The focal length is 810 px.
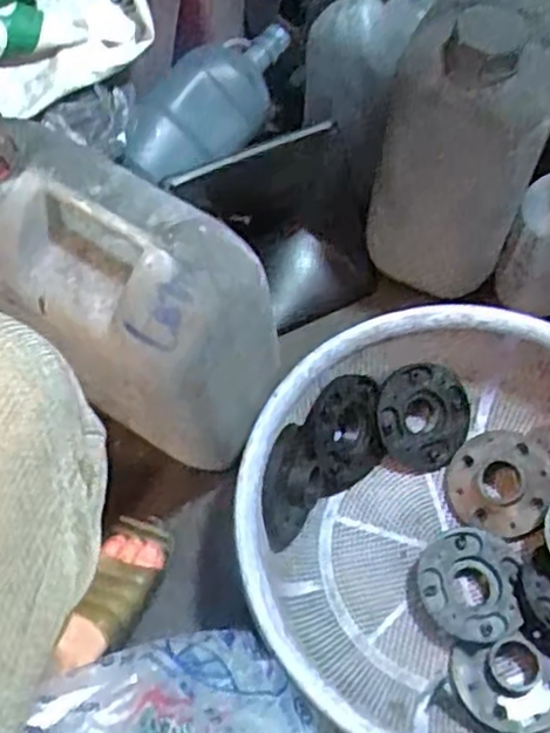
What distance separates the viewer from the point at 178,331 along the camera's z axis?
51.0 centimetres

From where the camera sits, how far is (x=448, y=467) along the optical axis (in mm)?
756

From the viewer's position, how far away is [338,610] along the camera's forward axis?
2.325 feet

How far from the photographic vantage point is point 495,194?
71.4cm

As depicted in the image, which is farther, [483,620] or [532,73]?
[483,620]

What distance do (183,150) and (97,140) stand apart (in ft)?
0.69

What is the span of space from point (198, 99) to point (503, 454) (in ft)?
1.59

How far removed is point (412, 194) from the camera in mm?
733

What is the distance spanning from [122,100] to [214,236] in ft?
0.81

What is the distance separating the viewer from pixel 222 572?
0.74 meters

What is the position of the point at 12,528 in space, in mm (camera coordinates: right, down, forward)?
(-97, 60, 308)

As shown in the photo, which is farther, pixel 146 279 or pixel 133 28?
pixel 133 28

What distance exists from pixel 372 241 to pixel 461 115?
0.614 ft

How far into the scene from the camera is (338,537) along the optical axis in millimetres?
739

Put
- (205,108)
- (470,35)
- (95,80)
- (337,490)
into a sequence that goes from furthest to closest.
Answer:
(205,108) → (337,490) → (95,80) → (470,35)

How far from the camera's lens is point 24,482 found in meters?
0.31

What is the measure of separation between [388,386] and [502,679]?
10.34 inches

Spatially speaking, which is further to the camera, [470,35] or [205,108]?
[205,108]

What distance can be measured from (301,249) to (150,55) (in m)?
0.25

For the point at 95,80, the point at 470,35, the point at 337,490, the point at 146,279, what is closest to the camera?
the point at 146,279

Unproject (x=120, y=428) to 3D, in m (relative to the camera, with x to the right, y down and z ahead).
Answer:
(-0.143, 0.057, 0.762)

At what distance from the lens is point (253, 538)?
0.64 metres

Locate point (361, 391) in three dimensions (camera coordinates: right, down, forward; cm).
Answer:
(7.9, 2.2, 73.7)
